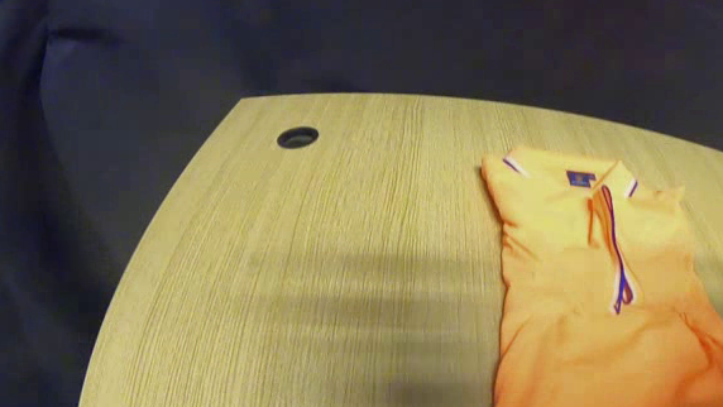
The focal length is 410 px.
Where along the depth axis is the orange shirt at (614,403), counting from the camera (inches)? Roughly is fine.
About 9 in
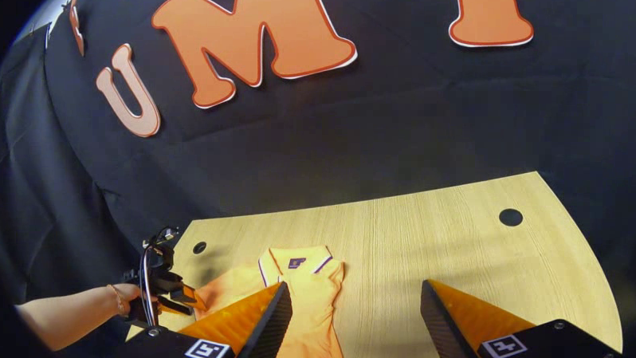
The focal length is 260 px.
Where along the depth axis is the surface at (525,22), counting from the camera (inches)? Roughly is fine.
About 9 in
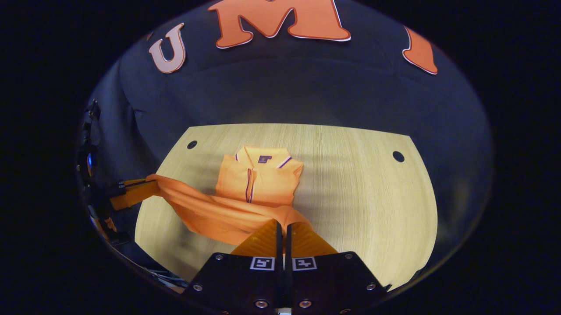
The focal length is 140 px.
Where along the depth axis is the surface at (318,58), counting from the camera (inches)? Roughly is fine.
About 11 in
